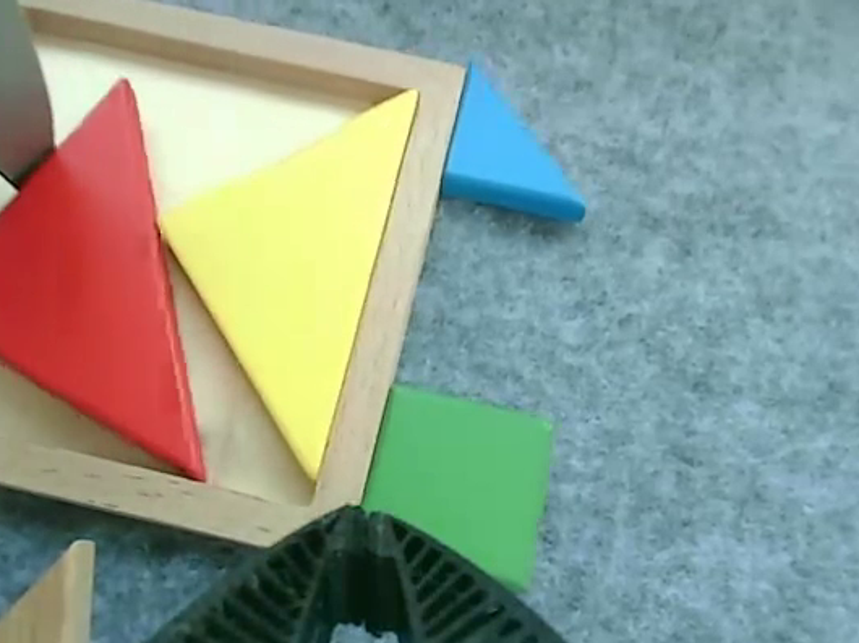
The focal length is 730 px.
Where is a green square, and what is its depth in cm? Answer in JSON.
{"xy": [461, 465], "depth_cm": 15.0}
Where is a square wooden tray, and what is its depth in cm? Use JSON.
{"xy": [234, 93], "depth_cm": 18.1}
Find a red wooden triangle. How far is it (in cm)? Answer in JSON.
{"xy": [60, 287], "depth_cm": 15.3}
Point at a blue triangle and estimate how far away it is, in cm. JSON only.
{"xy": [500, 166], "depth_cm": 17.2}
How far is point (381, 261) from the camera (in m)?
0.163
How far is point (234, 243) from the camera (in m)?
0.162
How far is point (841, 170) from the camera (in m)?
0.186
